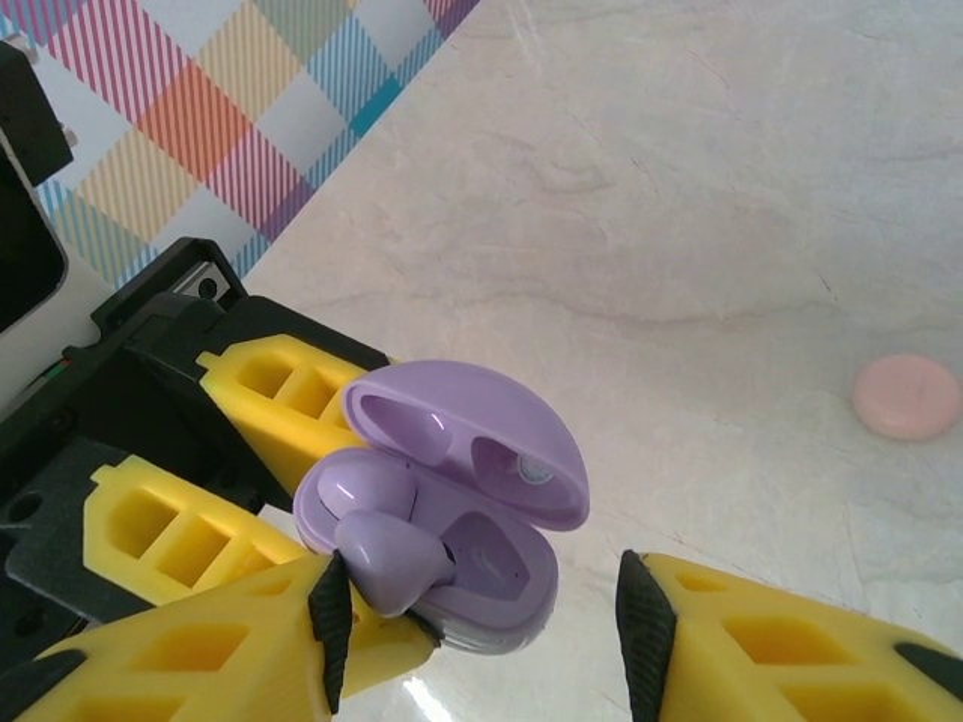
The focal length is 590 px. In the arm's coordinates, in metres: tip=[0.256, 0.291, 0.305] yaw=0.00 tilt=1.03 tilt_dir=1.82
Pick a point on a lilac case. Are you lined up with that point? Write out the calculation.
Lilac case: at (492, 458)
Spot straight below the gripper: (498, 591)
Gap right in the picture ~ 0.002 m
Gap up in the picture ~ 0.021 m
Picture right, in the arm's axes = (cos(yaw), sin(yaw)) = (cos(0.00), sin(0.00)) = (1.000, 0.000)
Picture up, in the arm's axes = (-sin(yaw), cos(yaw)) = (0.000, 1.000)
Move = gap right * picture right + gap up * picture up = 0.002 * (1.000, 0.000) + 0.021 * (0.000, 1.000) = (0.002, 0.021) m
New position = tip + move = (0.256, 0.291) + (0.002, 0.021) = (0.258, 0.312) m
Distance to move = sqrt(0.002**2 + 0.021**2) = 0.021 m
Lined up (within 0.02 m)? 0.021 >= 0.02, so no
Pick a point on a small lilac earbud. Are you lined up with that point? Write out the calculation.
Small lilac earbud: at (366, 485)
Spot straight below the gripper: (498, 591)
Gap right in the picture ~ -0.017 m
Gap up in the picture ~ 0.016 m
Picture right, in the arm's axes = (cos(yaw), sin(yaw)) = (cos(0.00), sin(0.00)) = (1.000, 0.000)
Picture up, in the arm's axes = (-sin(yaw), cos(yaw)) = (0.000, 1.000)
Move = gap right * picture right + gap up * picture up = -0.017 * (1.000, 0.000) + 0.016 * (0.000, 1.000) = (-0.017, 0.016) m
New position = tip + move = (0.256, 0.291) + (-0.017, 0.016) = (0.239, 0.307) m
Distance to move = sqrt((-0.017)**2 + 0.016**2) = 0.023 m
Lined up (within 0.02 m)? 0.023 >= 0.02, so no
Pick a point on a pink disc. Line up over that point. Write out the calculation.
Pink disc: at (905, 397)
Spot straight below the gripper: (498, 591)
Gap right in the picture ~ 0.142 m
Gap up in the picture ~ 0.126 m
Picture right, in the arm's axes = (cos(yaw), sin(yaw)) = (cos(0.00), sin(0.00)) = (1.000, 0.000)
Picture up, in the arm's axes = (-sin(yaw), cos(yaw)) = (0.000, 1.000)
Move = gap right * picture right + gap up * picture up = 0.142 * (1.000, 0.000) + 0.126 * (0.000, 1.000) = (0.142, 0.126) m
New position = tip + move = (0.256, 0.291) + (0.142, 0.126) = (0.398, 0.417) m
Distance to move = sqrt(0.142**2 + 0.126**2) = 0.190 m
Lined up before the move (within 0.02 m)? 0.190 >= 0.02, so no
